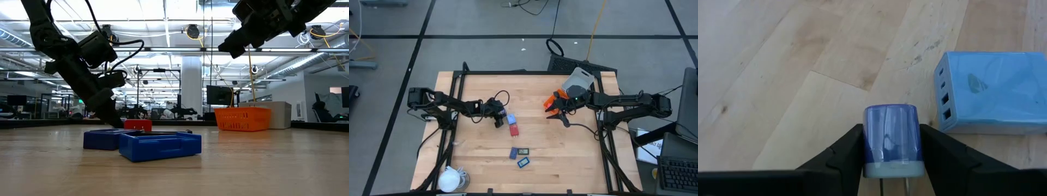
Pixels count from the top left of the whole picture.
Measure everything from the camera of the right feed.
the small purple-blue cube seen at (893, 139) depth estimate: 7.8 cm.
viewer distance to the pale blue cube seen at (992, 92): 8.7 cm.
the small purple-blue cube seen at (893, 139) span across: 2.6 cm.
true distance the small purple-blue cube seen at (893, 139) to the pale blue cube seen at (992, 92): 5.6 cm.
